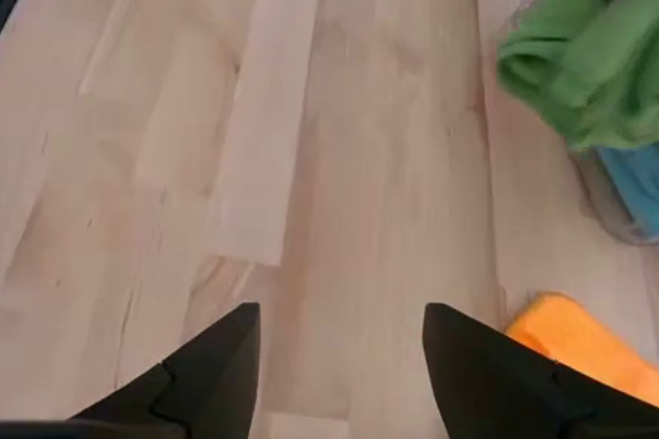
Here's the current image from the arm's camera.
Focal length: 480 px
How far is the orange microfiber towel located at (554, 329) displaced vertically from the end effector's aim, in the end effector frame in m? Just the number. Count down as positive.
0.093

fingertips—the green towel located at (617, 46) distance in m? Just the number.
0.211

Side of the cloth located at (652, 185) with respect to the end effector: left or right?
right

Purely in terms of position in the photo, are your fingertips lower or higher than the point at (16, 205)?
lower

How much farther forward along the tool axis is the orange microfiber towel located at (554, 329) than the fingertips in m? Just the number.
0.149

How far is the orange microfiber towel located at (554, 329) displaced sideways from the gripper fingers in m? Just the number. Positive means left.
-0.135

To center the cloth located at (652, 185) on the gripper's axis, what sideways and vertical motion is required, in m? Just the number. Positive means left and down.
-0.221, 0.022

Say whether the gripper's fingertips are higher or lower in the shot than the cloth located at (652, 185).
lower

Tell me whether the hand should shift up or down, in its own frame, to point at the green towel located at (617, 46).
up

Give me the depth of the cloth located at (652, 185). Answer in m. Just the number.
0.318

